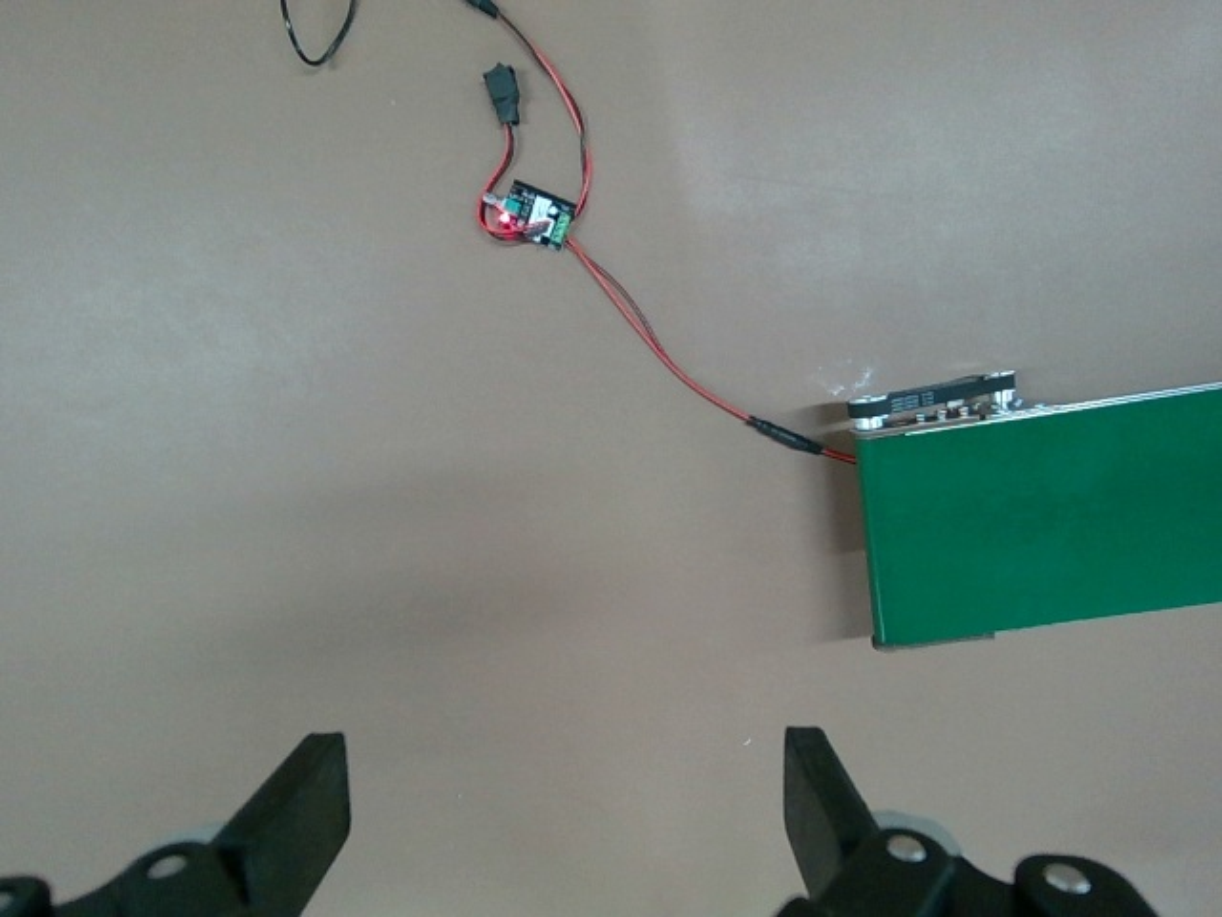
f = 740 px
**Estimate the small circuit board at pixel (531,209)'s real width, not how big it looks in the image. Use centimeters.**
3.5 cm

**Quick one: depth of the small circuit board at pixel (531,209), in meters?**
0.528 m

